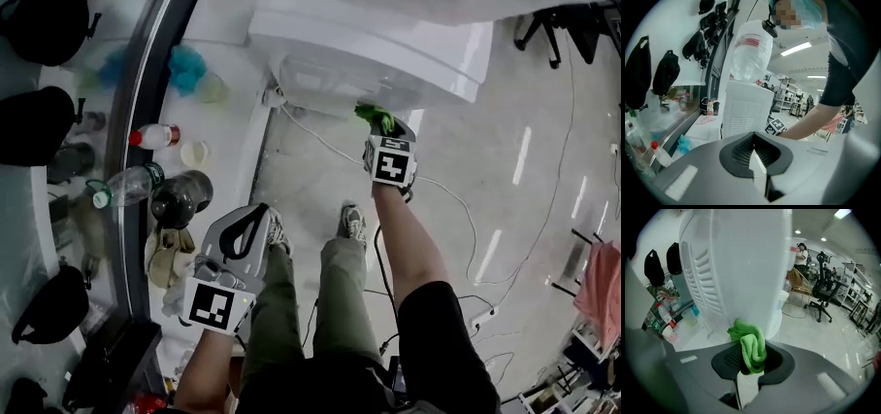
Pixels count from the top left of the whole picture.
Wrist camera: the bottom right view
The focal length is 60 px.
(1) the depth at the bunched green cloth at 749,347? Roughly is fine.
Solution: 3 inches or so.
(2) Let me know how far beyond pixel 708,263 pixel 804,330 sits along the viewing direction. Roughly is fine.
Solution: Estimated 24 inches.
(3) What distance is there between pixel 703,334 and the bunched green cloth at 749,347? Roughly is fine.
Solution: My estimate is 14 inches.
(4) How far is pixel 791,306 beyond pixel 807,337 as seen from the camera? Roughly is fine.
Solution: Looks like 20 inches.
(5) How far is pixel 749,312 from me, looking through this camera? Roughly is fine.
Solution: Roughly 3 inches from the viewpoint.
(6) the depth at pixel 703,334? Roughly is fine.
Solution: 11 inches or so.
